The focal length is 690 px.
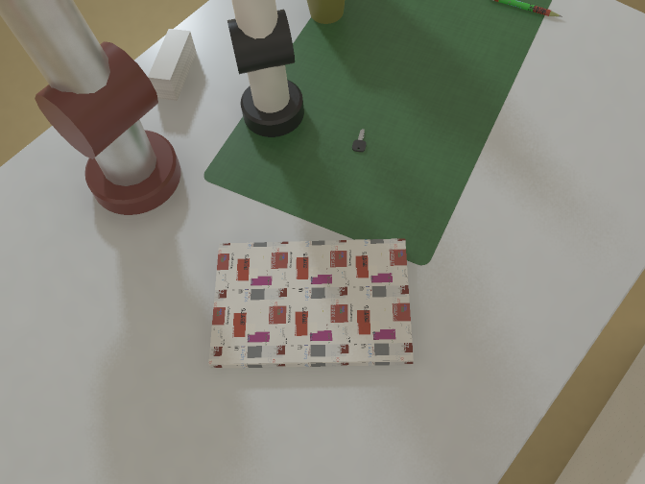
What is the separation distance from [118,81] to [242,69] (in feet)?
0.528

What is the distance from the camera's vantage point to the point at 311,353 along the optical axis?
81.1 centimetres

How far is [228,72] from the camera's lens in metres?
1.058

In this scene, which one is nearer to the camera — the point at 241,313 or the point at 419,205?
the point at 241,313

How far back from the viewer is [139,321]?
85.9 cm

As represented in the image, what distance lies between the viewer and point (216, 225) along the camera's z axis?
92.3 cm

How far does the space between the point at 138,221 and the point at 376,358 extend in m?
0.375

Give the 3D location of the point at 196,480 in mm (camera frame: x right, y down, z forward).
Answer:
(-139, 263, 760)

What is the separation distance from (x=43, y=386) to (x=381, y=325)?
409 mm

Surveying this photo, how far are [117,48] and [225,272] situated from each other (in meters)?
0.295

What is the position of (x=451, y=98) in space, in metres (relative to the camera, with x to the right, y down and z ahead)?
(0.189, -0.210, 1.009)

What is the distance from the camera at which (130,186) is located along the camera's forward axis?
91.8 centimetres

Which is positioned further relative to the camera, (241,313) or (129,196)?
(129,196)

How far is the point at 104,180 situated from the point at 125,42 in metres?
1.419

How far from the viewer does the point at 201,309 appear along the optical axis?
2.829ft

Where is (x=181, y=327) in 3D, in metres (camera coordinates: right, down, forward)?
(-0.173, 0.106, 0.851)

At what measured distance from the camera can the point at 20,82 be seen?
2.131 metres

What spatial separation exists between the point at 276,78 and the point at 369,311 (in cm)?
33.3

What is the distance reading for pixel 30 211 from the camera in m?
0.950

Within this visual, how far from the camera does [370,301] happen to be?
2.758 feet
